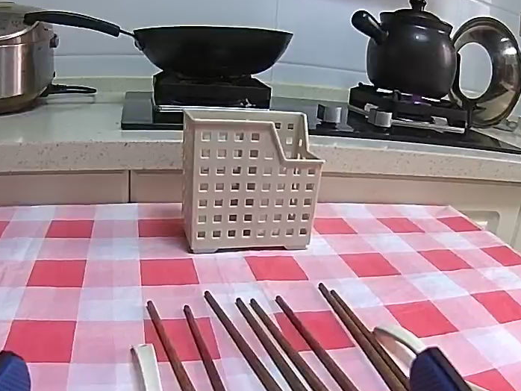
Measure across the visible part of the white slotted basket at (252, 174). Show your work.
True size: about 14.8 cm
Edge pixels: (183, 180), (319, 180)
Size in the image = 319 - 183 = 136 px
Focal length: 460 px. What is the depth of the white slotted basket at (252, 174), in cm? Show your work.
Depth = focal length * true size / size in the image = 460 * 14.8 / 136 = 50.1 cm
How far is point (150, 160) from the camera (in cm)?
59.2
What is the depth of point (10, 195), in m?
0.591
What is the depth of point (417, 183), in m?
0.698
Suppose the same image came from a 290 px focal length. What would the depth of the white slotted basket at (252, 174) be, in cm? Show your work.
Depth = focal length * true size / size in the image = 290 * 14.8 / 136 = 31.6 cm
